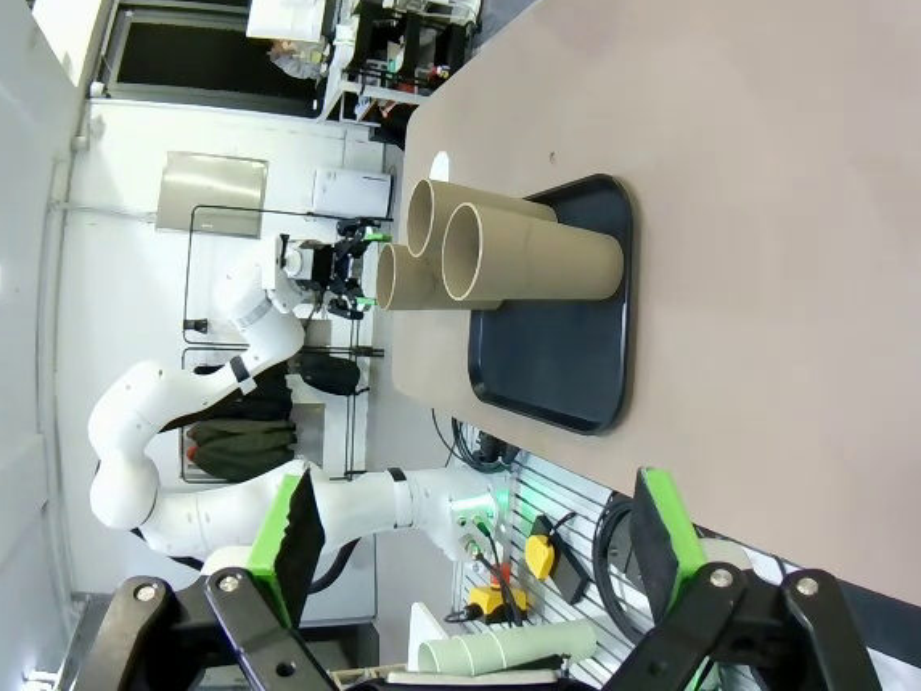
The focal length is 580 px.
(1) I'm wondering whether the cup located at (502,256) is less wide than 54 millimeters. Answer yes or no.
Solution: No.
(2) Can u tell how long the cup located at (502,256) is
No need to be exact.
Solution: 171 millimeters.
